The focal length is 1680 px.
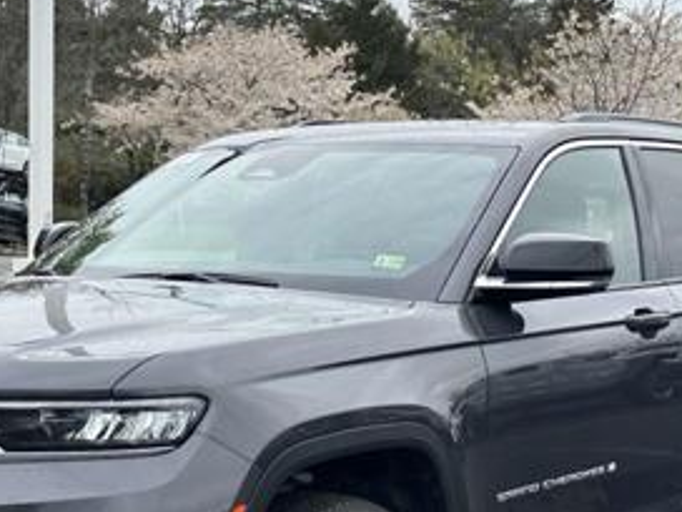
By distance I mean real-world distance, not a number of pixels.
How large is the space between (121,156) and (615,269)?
40197mm

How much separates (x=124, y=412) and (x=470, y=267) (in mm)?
1363

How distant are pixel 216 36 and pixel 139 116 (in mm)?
3841

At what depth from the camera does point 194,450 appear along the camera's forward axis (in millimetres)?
3605

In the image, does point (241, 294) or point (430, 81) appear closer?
point (241, 294)

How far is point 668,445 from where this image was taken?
17.2 ft

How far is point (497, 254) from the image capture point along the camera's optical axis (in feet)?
15.4

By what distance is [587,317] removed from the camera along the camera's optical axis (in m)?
4.93

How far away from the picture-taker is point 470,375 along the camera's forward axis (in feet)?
14.4

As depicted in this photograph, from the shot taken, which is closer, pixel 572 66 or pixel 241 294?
pixel 241 294

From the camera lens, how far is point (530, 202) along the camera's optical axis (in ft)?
16.2

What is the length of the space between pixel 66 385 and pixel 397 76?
199ft

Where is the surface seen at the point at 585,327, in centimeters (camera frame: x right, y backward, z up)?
(71, -490, -21)

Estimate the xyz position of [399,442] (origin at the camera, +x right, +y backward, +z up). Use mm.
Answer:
(145, -4103, -458)

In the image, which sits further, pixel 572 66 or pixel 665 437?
pixel 572 66

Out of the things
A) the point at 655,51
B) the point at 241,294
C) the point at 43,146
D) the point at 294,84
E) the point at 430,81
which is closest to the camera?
the point at 241,294

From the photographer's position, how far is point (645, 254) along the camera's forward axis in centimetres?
543

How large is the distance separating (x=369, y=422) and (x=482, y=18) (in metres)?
77.5

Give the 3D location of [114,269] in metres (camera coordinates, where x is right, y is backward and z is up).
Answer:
(-0.68, -5.01, -0.04)

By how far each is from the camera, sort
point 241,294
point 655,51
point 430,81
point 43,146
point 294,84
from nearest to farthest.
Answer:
point 241,294 < point 43,146 < point 655,51 < point 294,84 < point 430,81

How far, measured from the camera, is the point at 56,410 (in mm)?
3571

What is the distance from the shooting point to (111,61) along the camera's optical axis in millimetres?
41676

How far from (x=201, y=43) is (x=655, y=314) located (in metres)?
39.5
